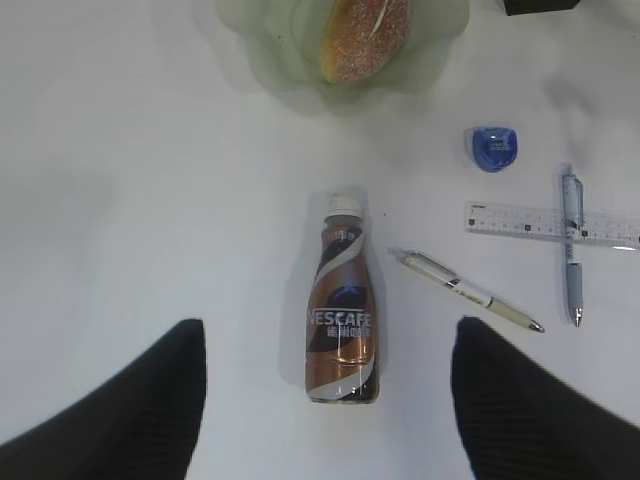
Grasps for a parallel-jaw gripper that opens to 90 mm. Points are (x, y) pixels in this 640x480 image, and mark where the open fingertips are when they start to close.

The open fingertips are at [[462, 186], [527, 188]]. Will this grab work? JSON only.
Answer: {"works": false, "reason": "misses"}

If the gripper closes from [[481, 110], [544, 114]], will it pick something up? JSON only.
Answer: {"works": false, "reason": "misses"}

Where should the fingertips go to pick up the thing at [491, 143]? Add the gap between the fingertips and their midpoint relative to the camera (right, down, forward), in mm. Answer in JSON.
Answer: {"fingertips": [[469, 122], [514, 175]], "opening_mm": 65, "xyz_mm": [160, -70, 462]}

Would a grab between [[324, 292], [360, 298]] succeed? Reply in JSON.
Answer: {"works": false, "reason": "too_narrow"}

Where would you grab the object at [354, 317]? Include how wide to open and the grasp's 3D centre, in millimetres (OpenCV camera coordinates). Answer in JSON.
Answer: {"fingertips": [[296, 292], [385, 296]], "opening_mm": 74, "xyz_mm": [17, 58, 406]}

